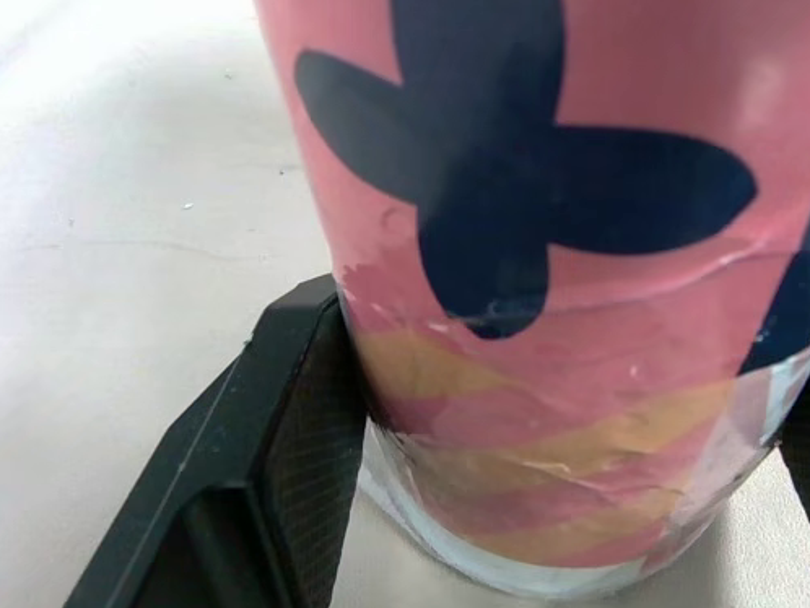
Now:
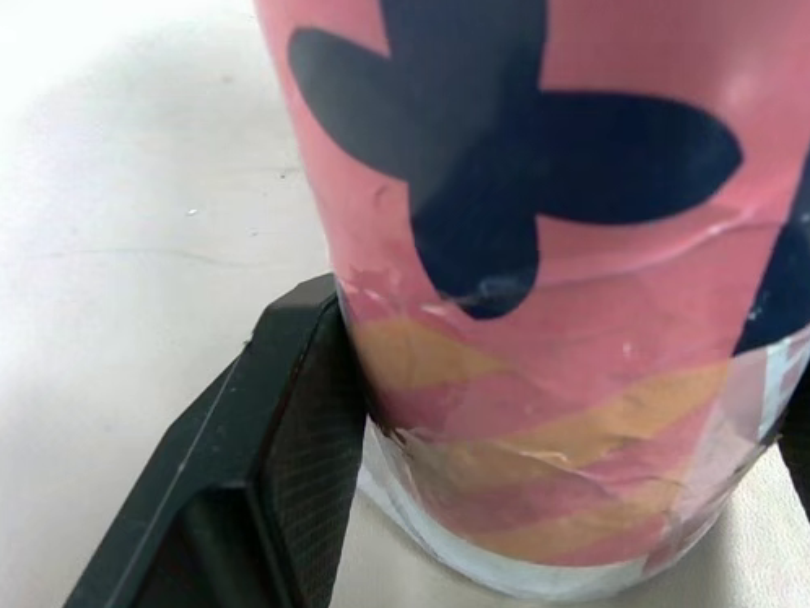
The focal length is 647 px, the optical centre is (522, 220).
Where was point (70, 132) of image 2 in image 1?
[71, 126]
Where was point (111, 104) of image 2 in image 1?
[112, 99]
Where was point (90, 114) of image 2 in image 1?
[91, 109]
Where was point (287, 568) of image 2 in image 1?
on the gripper
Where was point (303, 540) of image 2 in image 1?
on the gripper
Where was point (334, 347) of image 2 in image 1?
on the gripper
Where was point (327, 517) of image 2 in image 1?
on the gripper
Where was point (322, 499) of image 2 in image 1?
on the gripper
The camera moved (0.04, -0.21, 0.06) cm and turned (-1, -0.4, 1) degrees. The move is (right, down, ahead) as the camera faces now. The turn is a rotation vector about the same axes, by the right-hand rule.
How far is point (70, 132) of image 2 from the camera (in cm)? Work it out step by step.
In image 1: (71, 126)
Lens distortion: small
Without the rotation = (71, 126) rotated by (1, 0.4, -1) degrees = (75, 123)
Disparity in y = 123 - 132 = -9 px, too small to triangulate
Estimated depth: about 15.3 cm
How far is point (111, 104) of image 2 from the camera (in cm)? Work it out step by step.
In image 1: (112, 99)
Lens distortion: small
Without the rotation = (112, 99) rotated by (1, 0.4, -1) degrees = (115, 95)
Disparity in y = 95 - 104 = -9 px, too small to triangulate
Estimated depth: about 16.1 cm
